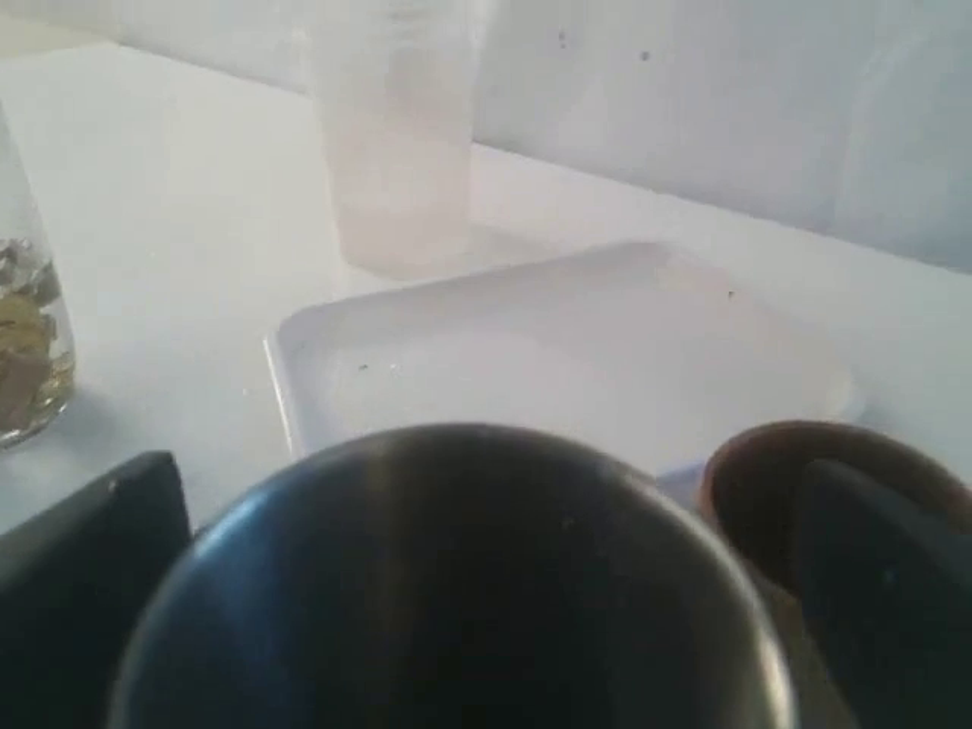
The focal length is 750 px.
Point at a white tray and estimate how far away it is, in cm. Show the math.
Position in the image: (579, 351)
Edges: (288, 430), (810, 324)
Size in pixels = √((810 - 288)² + (430 - 324)²) = 533 px
Physical size ≈ 25.9 cm
Distance from the camera = focal length × physical size / size in pixels = 750 × 25.9 / 533 = 36.4 cm
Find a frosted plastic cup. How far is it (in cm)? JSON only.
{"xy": [398, 135], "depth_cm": 42.4}
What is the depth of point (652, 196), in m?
0.540
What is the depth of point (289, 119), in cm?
71.5
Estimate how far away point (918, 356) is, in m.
0.354
